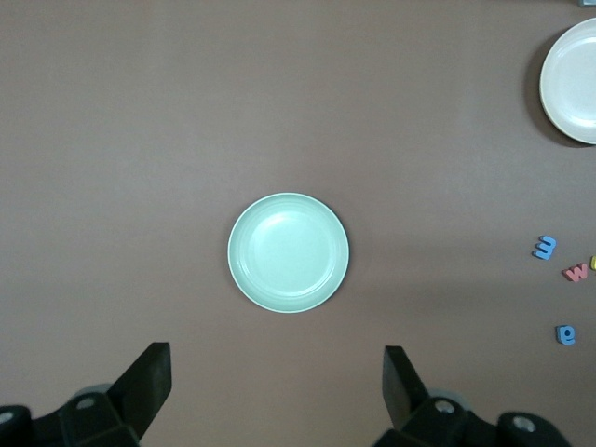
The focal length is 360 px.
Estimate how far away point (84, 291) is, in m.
0.628
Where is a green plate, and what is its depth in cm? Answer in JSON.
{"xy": [289, 250], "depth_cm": 61.5}
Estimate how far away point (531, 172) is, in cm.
60.4
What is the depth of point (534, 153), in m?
0.602
